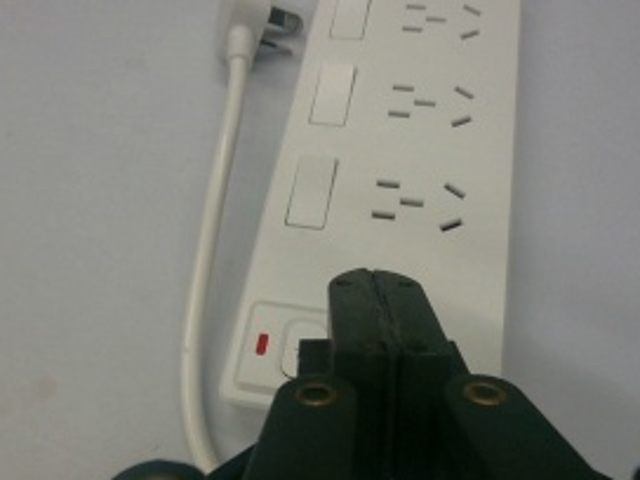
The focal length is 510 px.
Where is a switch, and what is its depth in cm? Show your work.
Position in the image: (314, 168)
Opposite edges: (292, 188), (329, 195)
Span in pixels = √((329 − 292)² + (195 − 188)²) = 38 px
True span ≈ 1.3 cm
Depth = focal length × true span ÷ span in pixels = 510 × 1.3 ÷ 38 = 17.4 cm
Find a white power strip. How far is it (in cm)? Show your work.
Position in the image: (387, 201)
Opposite edges: (269, 197), (508, 209)
Span in pixels = √((508 − 269)² + (209 − 197)²) = 239 px
True span ≈ 8.3 cm
Depth = focal length × true span ÷ span in pixels = 510 × 8.3 ÷ 239 = 17.7 cm
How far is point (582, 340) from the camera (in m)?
0.179
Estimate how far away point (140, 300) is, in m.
0.196
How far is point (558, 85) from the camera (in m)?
0.222
